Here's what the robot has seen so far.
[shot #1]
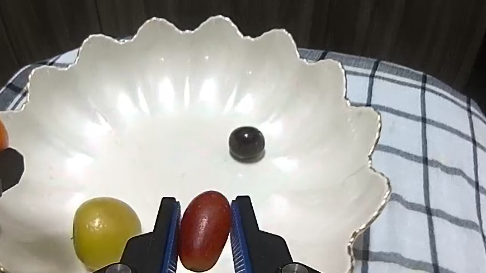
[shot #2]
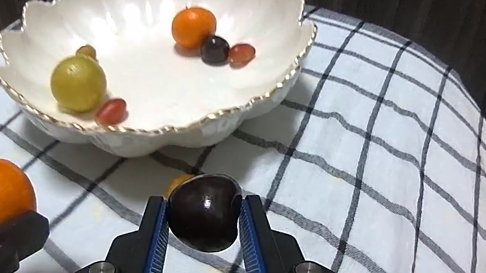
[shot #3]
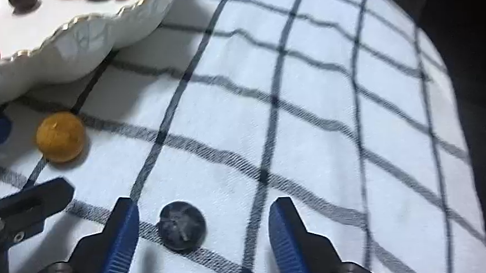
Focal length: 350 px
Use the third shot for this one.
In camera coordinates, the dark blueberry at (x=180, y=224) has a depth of 14.0 cm.
